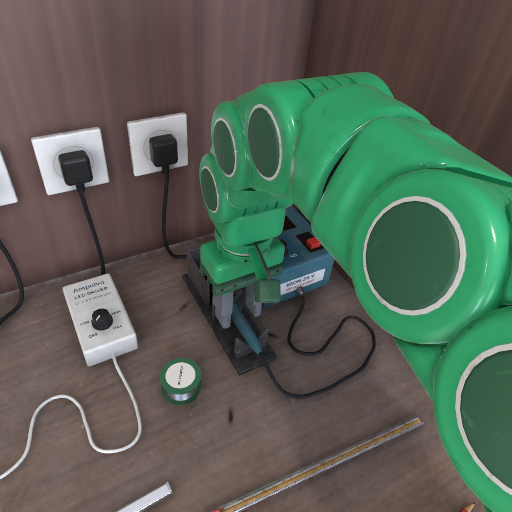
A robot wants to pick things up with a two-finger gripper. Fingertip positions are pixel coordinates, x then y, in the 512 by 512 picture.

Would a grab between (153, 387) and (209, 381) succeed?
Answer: Yes

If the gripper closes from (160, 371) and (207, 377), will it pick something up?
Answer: Yes

